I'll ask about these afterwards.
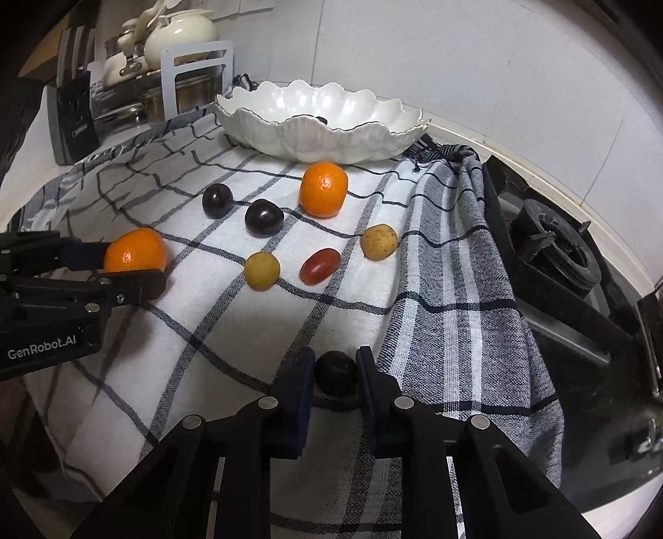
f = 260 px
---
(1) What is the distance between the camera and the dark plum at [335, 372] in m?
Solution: 0.113 m
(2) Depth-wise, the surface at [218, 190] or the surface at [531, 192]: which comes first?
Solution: the surface at [218, 190]
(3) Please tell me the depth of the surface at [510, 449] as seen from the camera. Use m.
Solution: 0.047 m
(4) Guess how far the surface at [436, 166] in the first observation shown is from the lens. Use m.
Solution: 0.282 m
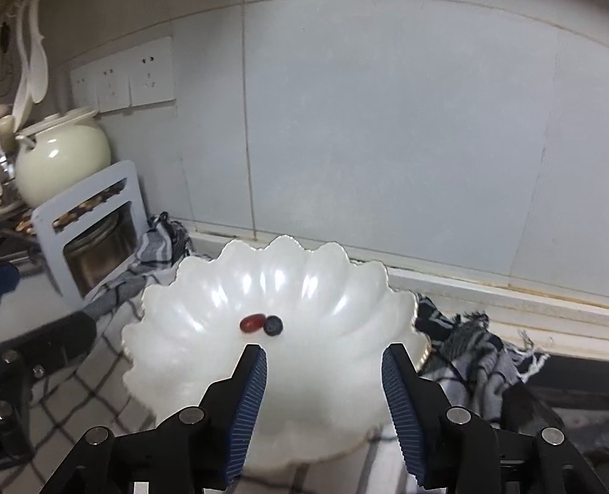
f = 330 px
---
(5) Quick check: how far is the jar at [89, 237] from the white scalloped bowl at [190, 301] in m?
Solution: 0.189 m
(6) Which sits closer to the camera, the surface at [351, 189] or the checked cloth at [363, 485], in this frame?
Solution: the checked cloth at [363, 485]
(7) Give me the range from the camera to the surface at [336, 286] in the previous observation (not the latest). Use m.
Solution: 0.163 m
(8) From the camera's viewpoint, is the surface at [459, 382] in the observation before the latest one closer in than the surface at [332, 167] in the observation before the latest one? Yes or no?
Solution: yes
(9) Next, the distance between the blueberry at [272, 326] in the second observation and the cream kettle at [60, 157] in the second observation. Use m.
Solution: 0.355 m
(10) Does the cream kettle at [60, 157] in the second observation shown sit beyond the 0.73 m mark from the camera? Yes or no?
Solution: no
